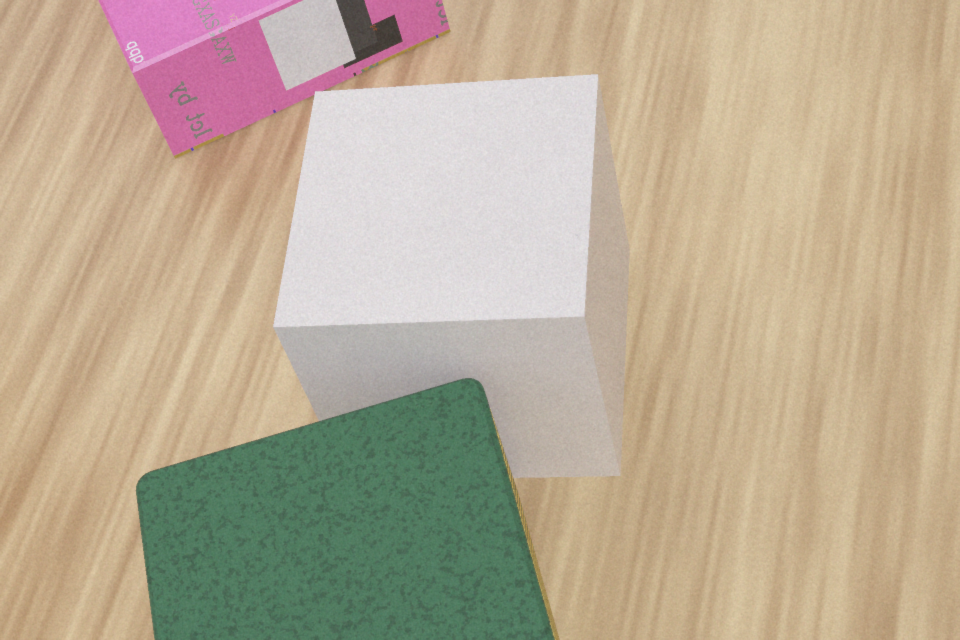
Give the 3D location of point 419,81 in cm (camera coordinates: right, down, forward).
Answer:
(-1.4, -5.4, 38.8)

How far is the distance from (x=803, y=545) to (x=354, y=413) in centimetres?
8.4

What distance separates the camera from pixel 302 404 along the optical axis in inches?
13.54

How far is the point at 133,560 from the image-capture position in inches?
13.01

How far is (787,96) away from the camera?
1.203 feet

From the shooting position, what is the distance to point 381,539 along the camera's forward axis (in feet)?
0.911

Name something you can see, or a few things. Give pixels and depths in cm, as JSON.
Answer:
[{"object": "cube", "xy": [465, 261], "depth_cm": 29.0}]

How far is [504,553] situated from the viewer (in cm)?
27.2

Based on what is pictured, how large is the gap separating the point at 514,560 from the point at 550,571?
0.142ft

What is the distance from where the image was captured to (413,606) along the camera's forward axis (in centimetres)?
27.0

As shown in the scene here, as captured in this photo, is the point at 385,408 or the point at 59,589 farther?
the point at 59,589

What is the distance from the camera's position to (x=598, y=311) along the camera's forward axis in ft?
0.977

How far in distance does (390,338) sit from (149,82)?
110 millimetres

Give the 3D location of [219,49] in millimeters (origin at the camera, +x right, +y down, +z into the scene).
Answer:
(-56, -58, 370)

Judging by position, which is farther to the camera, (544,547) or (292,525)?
(544,547)

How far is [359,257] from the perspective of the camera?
11.61 inches

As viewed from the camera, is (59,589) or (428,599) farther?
(59,589)

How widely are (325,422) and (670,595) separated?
0.069 m
